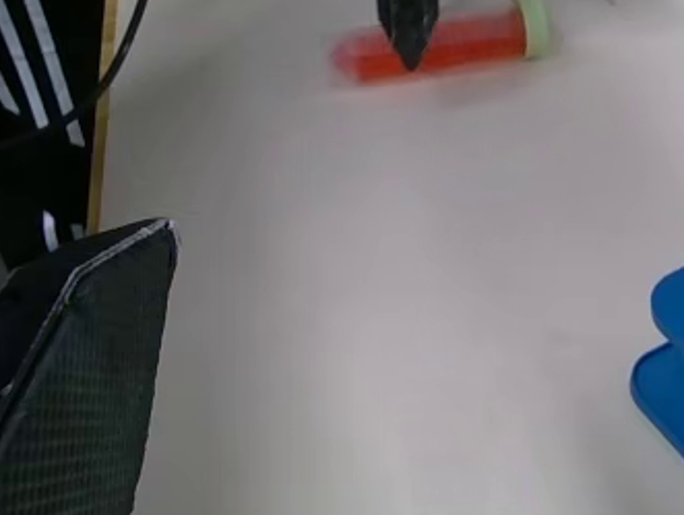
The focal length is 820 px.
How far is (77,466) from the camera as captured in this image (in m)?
0.073

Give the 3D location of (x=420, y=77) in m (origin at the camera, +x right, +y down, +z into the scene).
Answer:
(0.040, -0.091, 0.403)

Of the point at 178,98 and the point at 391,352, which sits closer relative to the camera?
the point at 391,352

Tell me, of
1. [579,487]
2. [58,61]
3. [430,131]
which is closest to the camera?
[579,487]

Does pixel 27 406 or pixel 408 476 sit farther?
pixel 408 476

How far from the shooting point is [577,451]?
0.249m

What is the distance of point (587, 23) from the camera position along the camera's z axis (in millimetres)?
420

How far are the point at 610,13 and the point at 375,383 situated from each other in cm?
26.5

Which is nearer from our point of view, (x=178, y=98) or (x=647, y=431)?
(x=647, y=431)

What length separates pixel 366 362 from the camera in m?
0.284

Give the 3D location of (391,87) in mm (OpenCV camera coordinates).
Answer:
(25, -85, 400)

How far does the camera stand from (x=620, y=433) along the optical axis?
0.827ft

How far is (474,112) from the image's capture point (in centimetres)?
37.8

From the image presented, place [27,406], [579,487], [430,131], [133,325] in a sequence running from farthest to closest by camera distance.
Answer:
[430,131] → [579,487] → [133,325] → [27,406]

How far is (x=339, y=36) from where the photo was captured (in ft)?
1.431

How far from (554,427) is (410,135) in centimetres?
16.2

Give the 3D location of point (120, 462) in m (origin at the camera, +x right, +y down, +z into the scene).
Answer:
(-0.021, 0.020, 0.082)

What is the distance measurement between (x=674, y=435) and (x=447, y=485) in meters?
0.070

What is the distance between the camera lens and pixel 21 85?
79.1cm

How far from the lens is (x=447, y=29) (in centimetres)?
39.9

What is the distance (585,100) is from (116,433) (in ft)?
1.107

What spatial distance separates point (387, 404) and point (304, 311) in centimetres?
5.2

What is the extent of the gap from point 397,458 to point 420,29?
0.198m
